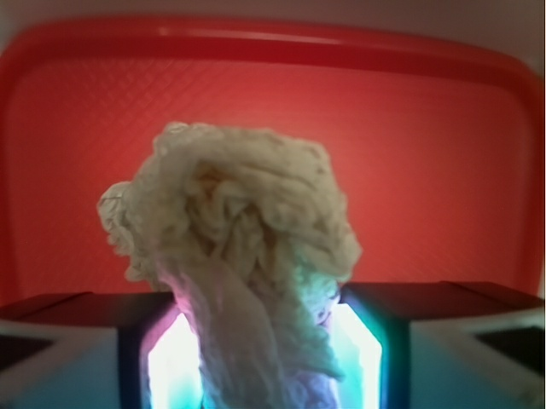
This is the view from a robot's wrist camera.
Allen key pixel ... Not in the image.
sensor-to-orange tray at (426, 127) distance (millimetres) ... 196
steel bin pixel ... Not in the image.
